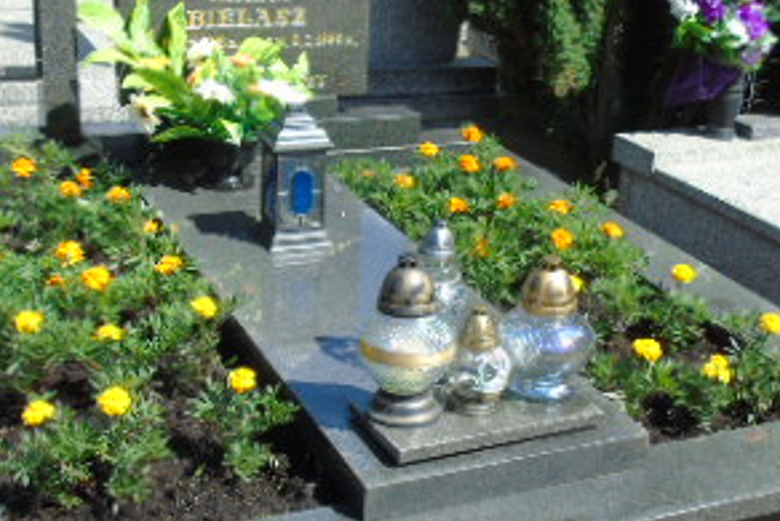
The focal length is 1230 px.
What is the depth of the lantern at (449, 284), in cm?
235.0
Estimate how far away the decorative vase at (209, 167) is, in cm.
348.9
